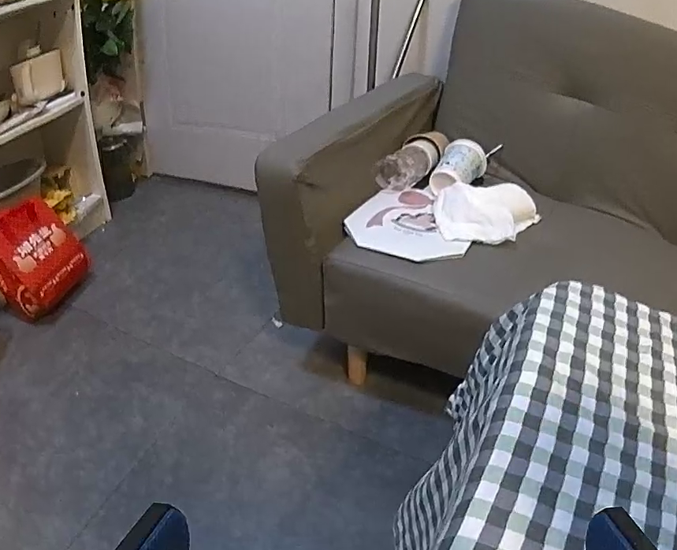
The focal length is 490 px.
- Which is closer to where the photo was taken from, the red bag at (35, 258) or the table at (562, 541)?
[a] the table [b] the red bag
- a
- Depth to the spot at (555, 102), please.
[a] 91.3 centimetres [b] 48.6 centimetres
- a
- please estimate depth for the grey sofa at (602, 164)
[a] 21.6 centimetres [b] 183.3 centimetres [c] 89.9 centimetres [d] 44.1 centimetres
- c
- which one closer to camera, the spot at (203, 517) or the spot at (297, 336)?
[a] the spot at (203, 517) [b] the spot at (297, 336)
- a
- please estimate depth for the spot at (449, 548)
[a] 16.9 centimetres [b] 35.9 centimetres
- a
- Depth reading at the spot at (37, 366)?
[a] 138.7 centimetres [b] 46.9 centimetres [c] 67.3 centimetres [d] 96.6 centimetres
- d
